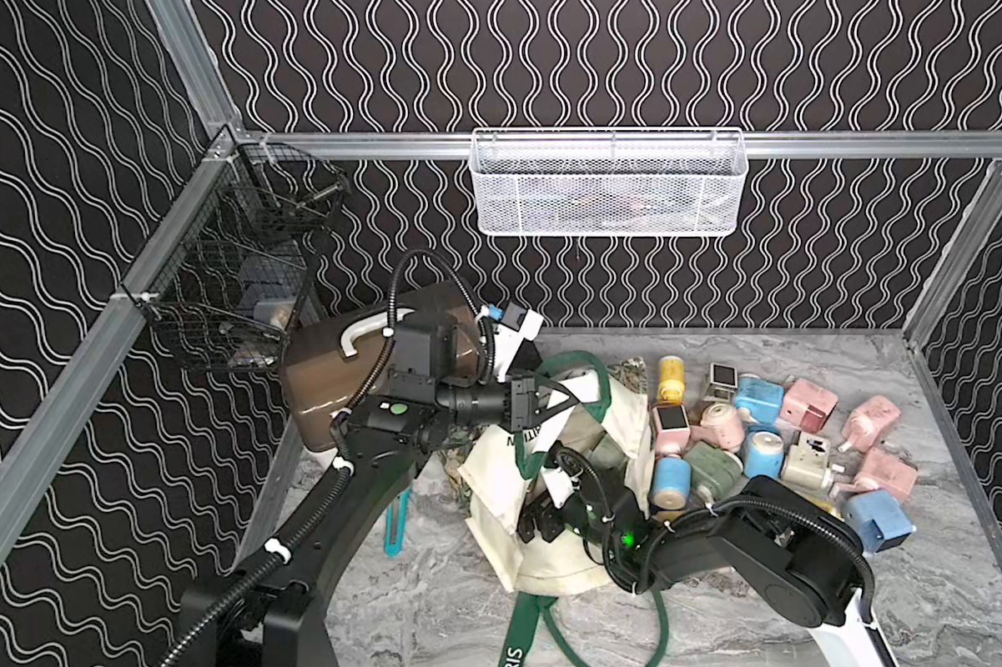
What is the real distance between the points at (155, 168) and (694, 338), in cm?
89.0
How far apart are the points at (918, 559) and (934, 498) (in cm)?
11.8
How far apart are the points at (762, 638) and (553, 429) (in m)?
0.426
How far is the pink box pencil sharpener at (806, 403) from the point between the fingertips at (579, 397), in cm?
48.2
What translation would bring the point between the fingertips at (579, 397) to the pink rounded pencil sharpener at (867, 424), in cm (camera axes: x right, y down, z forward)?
46.2, 4.4, 24.5
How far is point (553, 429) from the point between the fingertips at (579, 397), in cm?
5.1
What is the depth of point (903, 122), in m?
0.948
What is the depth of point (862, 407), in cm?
102.4
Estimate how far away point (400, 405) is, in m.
0.616
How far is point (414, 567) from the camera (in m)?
0.926
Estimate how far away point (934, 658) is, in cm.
84.4
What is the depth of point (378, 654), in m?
0.850
